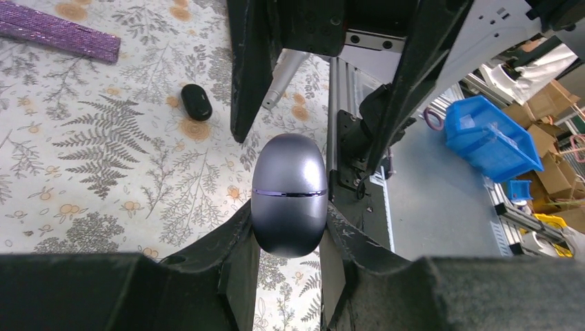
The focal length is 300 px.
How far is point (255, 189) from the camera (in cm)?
10.0
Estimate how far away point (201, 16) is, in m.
0.60
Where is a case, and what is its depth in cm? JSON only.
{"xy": [288, 195], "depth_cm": 9.5}
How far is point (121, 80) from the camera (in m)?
0.43
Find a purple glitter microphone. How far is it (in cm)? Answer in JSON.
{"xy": [58, 31], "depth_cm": 38.8}
